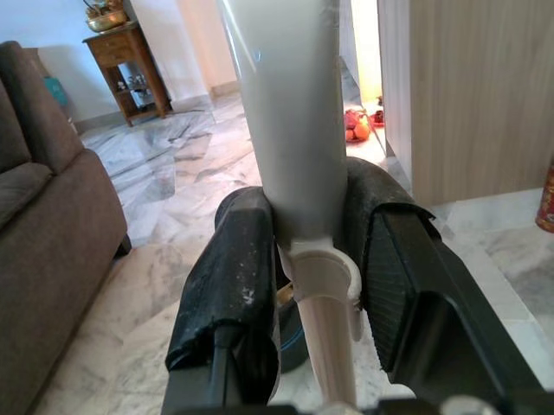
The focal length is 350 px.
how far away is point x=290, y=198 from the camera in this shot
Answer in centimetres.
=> 7.9 centimetres, roughly.
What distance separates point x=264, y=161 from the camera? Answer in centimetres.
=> Approximately 7.8 centimetres.
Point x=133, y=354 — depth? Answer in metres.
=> The depth is 1.056 metres.
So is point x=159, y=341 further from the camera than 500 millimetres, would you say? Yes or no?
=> Yes.
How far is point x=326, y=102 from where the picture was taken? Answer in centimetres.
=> Roughly 7.0 centimetres.
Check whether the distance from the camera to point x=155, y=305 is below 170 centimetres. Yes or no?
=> Yes.
